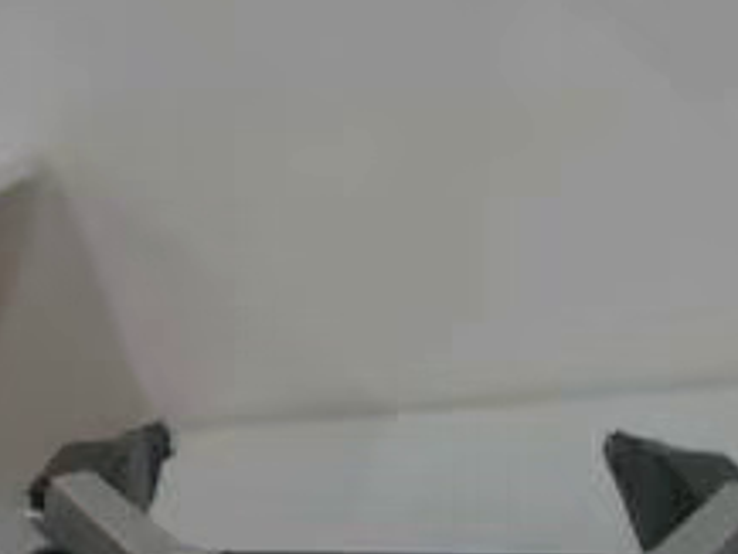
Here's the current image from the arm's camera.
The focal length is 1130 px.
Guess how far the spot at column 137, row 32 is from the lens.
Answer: Approx. 0.689 metres
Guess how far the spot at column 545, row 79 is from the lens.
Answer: Approx. 0.658 metres
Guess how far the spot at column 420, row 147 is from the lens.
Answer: Approx. 0.680 metres
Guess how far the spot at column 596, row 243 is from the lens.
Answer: Approx. 0.679 metres
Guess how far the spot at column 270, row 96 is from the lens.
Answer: Approx. 0.686 metres
